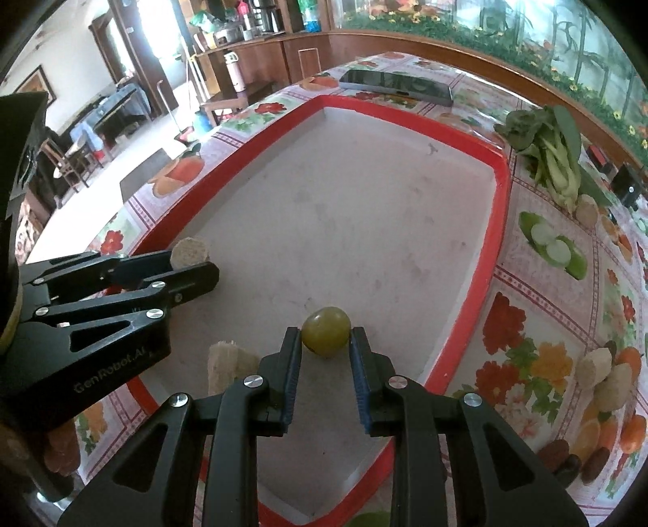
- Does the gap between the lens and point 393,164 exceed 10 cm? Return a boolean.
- True
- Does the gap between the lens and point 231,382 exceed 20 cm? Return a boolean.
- False
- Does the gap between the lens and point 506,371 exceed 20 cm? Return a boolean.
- False
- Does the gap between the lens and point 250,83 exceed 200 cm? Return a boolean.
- False
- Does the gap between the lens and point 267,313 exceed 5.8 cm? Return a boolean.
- True
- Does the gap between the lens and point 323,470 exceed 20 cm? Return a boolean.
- False
